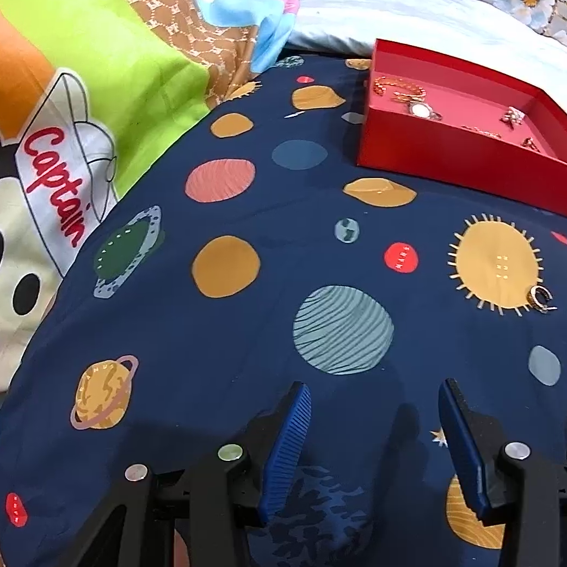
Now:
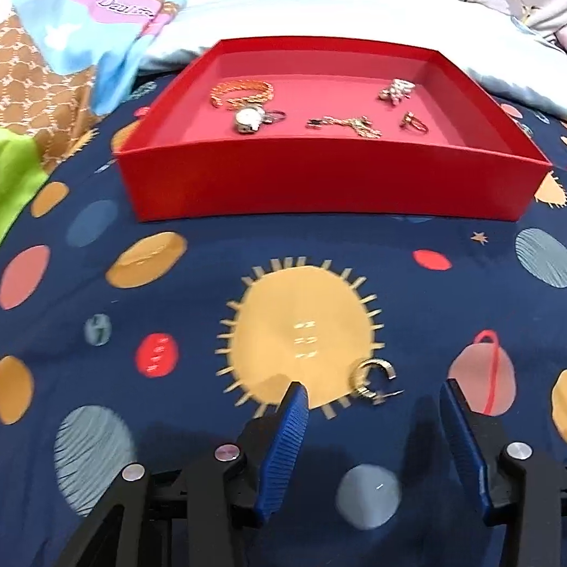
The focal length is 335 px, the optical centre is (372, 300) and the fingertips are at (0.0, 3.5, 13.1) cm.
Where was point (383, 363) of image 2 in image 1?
[545, 289]
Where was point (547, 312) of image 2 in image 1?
out of view
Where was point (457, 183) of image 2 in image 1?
out of view
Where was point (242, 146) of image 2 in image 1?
[450, 130]
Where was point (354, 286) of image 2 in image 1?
[529, 241]
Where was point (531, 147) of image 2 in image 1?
out of view
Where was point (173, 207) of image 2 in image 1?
[387, 161]
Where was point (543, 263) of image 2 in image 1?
out of view
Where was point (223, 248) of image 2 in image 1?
[438, 198]
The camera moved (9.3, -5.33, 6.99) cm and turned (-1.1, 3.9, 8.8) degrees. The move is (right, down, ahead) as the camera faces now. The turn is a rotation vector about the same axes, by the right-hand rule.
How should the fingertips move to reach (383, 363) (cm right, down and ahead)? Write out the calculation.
Match in image 1: (545, 289)
Lens distortion: too large to triangulate
Estimated depth ≈ 13.9 cm
Right of the camera = (x - centre x) · depth / focal length = (383 - 372) · 13.9 / 335 = 0.5 cm
Down from the camera = (y - centre y) · depth / focal length = (363 - 300) · 13.9 / 335 = 2.6 cm
From the fingertips = (right, down, depth) - fingertips = (0.5, 2.6, 13.9) - (0.0, 3.5, 13.1) = (0.5, -0.9, 0.8) cm
If I closed now, would that point be between the fingertips? maybe
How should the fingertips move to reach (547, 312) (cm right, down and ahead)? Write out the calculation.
Match in image 1: out of view, so can't triangulate
Estimated depth ≈ 17.2 cm
Right of the camera ≈ 9.9 cm
Down from the camera ≈ 0.7 cm
From the fingertips = (right, down, depth) - fingertips = (9.9, 0.7, 17.2) - (0.0, 3.5, 13.1) = (9.9, -2.8, 4.1) cm
If I closed now, would that point be between the fingertips? no
